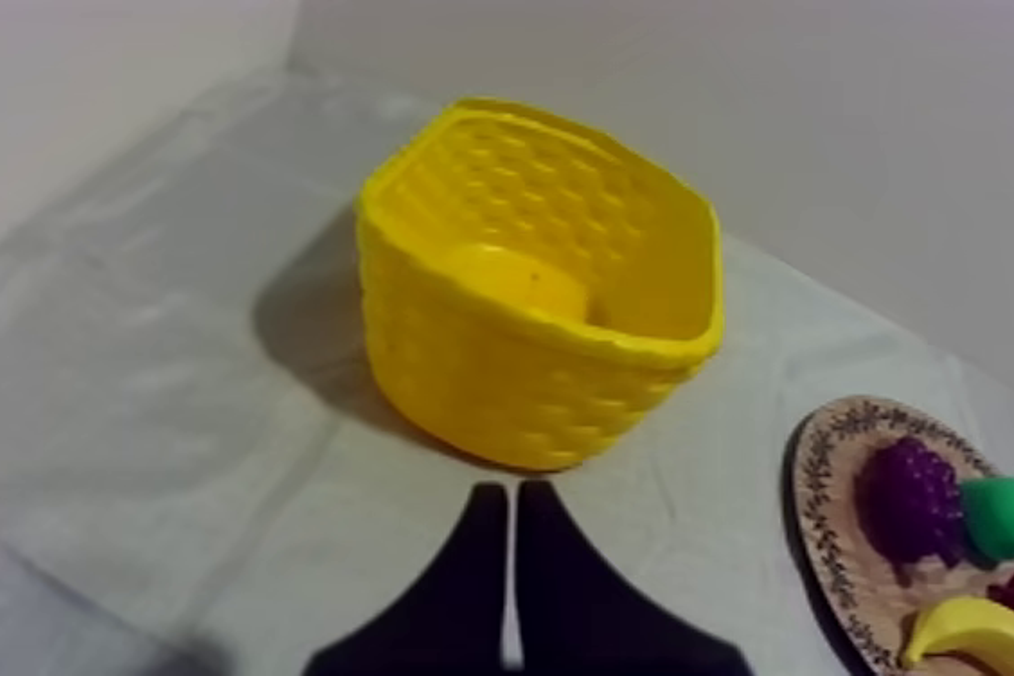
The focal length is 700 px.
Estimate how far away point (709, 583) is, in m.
0.350
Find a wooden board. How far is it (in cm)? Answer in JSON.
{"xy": [876, 599], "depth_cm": 36.6}
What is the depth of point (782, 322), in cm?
58.6
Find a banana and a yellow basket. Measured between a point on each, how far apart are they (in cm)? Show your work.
Banana: at (968, 624), depth: about 33.6 cm
Yellow basket: at (540, 240), depth: about 53.9 cm
Offset across the image: about 36.7 cm
Depth offset = 53.9 - 33.6 = 20.3 cm
Distance = sqrt(offset across the image^2 + depth offset^2) = sqrt(36.7^2 + 20.3^2) = 41.9 cm
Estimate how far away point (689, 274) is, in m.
0.414
